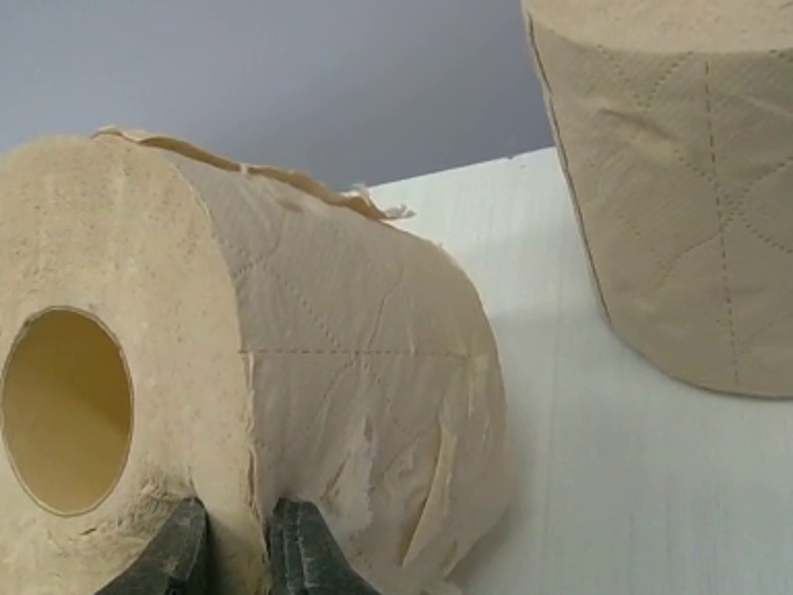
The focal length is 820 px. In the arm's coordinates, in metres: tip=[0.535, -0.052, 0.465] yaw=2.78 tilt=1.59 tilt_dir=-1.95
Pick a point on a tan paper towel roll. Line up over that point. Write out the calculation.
Tan paper towel roll: at (162, 323)
Going straight down, the gripper lands at: (245, 514)
Offset right in the image ≈ 0.003 m
Offset up in the image ≈ 0.017 m
Image right, in the arm's axes = (cos(yaw), sin(yaw)) = (cos(2.78), sin(2.78)) = (-0.935, 0.354)
Image up, in the arm's axes = (-sin(yaw), cos(yaw)) = (-0.354, -0.935)
Move = offset right × image right + offset up × image up = 0.003 × (-0.935, 0.354) + 0.017 × (-0.354, -0.935) = (-0.009, -0.015) m
Target = tip + move = (0.535, -0.052) + (-0.009, -0.015) = (0.526, -0.067) m
Distance to move = √((-0.009)² + (-0.015)²) = 0.017 m
Lined up before moving (within 0.02 m)? 0.017 < 0.02, so yes
